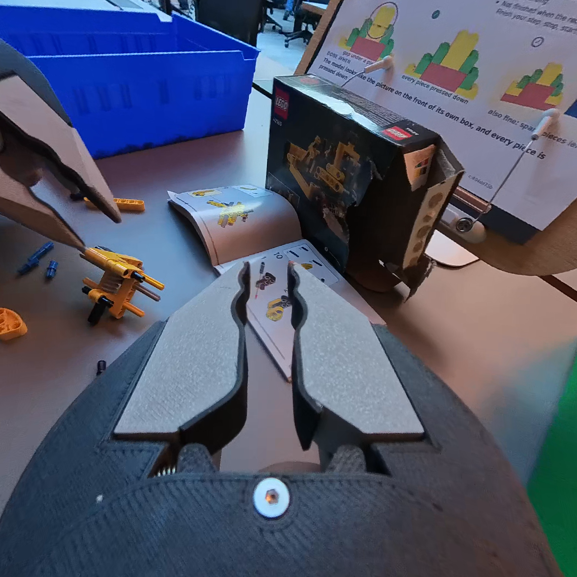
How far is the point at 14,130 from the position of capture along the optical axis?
173mm

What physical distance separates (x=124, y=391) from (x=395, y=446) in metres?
0.063

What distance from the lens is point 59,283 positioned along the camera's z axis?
0.725 ft

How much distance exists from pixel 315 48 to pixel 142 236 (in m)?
0.283

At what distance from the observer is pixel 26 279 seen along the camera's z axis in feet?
0.713

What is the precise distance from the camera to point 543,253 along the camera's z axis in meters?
0.234

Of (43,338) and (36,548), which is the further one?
(43,338)

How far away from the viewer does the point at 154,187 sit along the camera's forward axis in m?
0.327

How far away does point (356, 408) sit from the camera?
0.069 m

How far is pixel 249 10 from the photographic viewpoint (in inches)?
47.98

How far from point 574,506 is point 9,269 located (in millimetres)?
376

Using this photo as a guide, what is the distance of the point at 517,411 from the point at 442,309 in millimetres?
94

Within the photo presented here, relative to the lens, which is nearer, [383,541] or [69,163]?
[383,541]

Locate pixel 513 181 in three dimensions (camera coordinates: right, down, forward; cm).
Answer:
(17.1, -8.2, 24.2)

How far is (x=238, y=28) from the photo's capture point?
1278 millimetres

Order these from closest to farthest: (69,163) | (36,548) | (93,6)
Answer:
1. (36,548)
2. (69,163)
3. (93,6)

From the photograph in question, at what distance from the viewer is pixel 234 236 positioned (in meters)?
0.269

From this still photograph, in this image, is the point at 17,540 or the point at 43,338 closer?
the point at 17,540

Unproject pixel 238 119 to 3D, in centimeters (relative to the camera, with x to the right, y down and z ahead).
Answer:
(-7.7, -25.6, 45.1)

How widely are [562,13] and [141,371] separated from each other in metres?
0.348

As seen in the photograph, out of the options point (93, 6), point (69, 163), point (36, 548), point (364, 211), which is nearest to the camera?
point (36, 548)

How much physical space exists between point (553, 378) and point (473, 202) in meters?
0.154

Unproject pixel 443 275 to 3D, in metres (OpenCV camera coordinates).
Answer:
(0.156, -0.013, 0.315)
